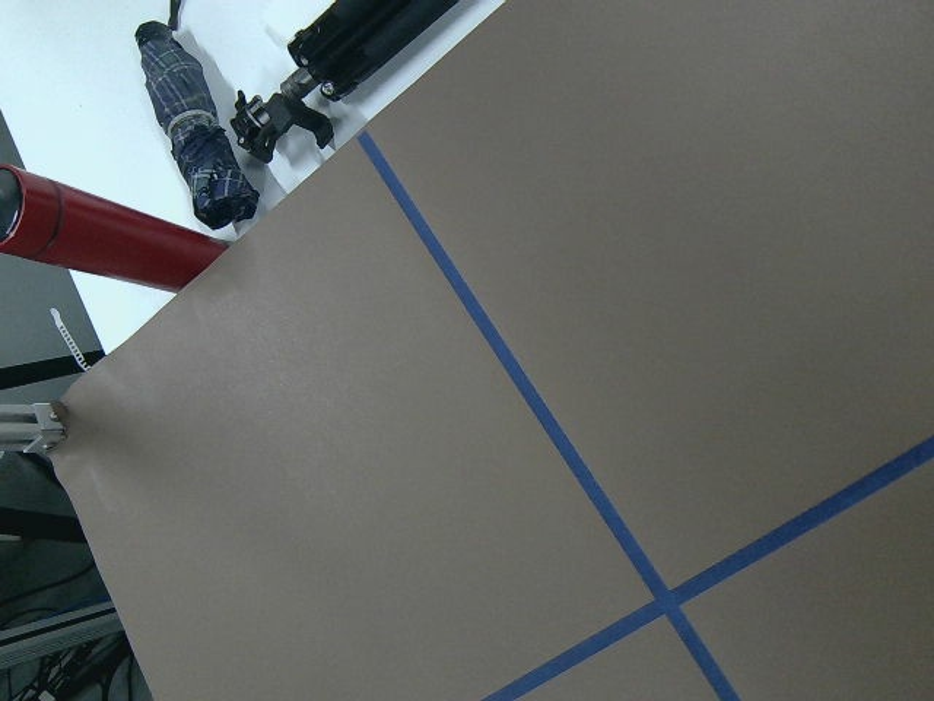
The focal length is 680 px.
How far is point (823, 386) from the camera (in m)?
0.40
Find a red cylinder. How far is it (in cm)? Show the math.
Location: (102, 241)
Opposite edges: (89, 274), (114, 203)
Size in the image = √((114 - 89)² + (274 - 203)²) = 75 px
Real size ≈ 6.2 cm
Distance = focal length · real size / size in the image = 680 · 6.2 / 75 = 56.2 cm
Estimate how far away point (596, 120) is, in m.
0.46
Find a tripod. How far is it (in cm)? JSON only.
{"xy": [367, 35], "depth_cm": 61.3}
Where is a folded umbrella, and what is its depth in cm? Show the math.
Location: (191, 123)
Opposite edges: (165, 133), (217, 113)
Size in the image = √((217 - 165)² + (133 - 113)²) = 56 px
Real size ≈ 5.4 cm
Distance = focal length · real size / size in the image = 680 · 5.4 / 56 = 65.6 cm
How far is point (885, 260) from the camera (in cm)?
39.3
